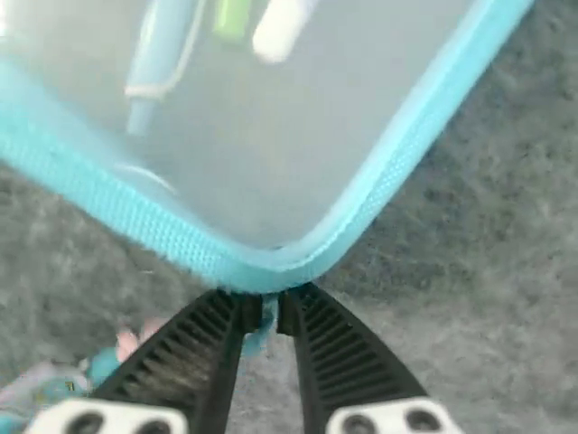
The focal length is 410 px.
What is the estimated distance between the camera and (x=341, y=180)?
141 mm

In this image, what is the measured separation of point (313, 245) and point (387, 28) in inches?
2.90

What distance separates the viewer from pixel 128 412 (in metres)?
0.073

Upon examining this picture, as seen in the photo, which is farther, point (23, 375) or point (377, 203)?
point (23, 375)

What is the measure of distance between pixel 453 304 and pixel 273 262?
2.70 inches

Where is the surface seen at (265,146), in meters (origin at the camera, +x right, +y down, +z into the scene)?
(-0.007, -0.023, 0.142)

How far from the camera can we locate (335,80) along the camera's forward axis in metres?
0.138

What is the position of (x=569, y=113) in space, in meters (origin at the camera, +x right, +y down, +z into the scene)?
(0.093, -0.032, 0.134)

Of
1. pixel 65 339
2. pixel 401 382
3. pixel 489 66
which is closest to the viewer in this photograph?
pixel 401 382

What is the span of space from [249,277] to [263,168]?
4.3cm

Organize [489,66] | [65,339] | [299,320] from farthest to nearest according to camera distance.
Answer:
[65,339]
[489,66]
[299,320]

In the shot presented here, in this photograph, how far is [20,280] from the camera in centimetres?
16.0

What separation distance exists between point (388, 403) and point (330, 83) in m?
0.100

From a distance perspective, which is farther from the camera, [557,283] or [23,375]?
[23,375]

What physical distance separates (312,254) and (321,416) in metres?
0.054

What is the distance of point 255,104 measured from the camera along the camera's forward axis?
0.458 feet

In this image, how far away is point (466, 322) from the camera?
145mm

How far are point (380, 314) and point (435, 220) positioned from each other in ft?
0.127

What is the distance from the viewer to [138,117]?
0.144 metres

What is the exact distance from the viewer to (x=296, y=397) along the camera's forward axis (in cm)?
15.5

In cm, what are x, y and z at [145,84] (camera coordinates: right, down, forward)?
(-4.8, -4.4, 14.2)

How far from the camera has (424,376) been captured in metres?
0.150

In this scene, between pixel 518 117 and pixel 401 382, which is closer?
pixel 401 382
